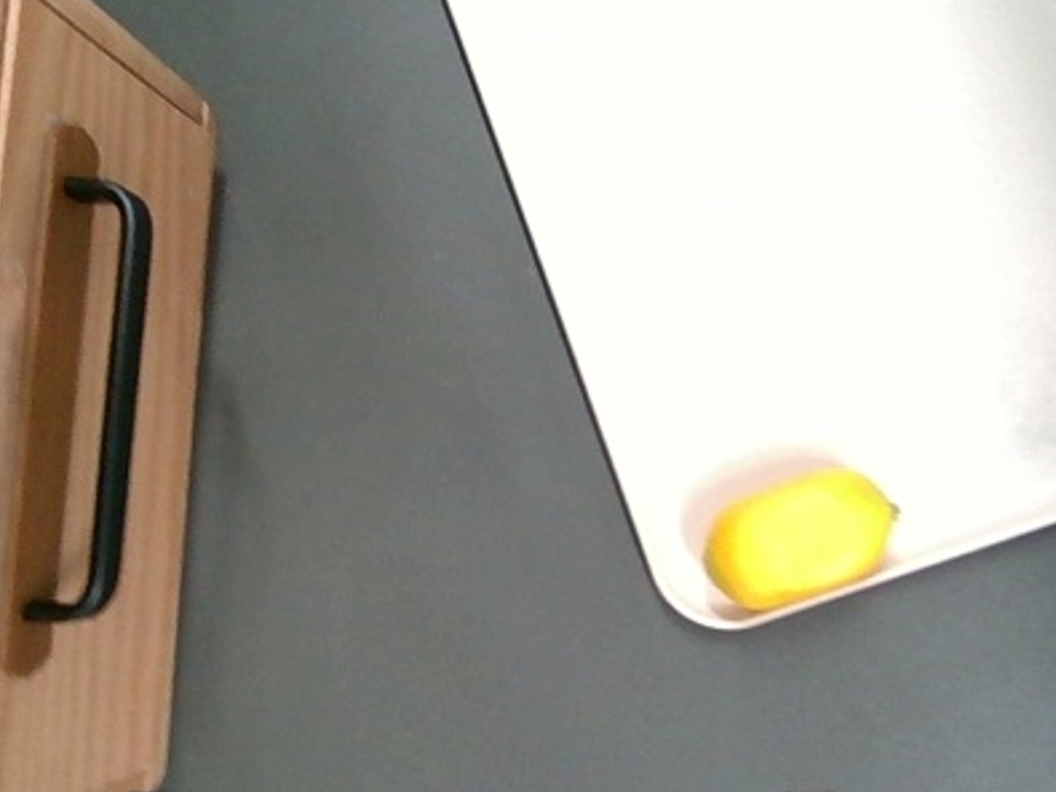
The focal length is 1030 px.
<question>Which side of the small yellow fruit seen at (806, 536) do I nudge, right or left, so it ends up closer to the middle of the image?</question>
<answer>Right.</answer>
<question>For someone standing behind the camera and looking the same way, is the small yellow fruit seen at (806, 536) to their left or right?</question>
<answer>Right.</answer>
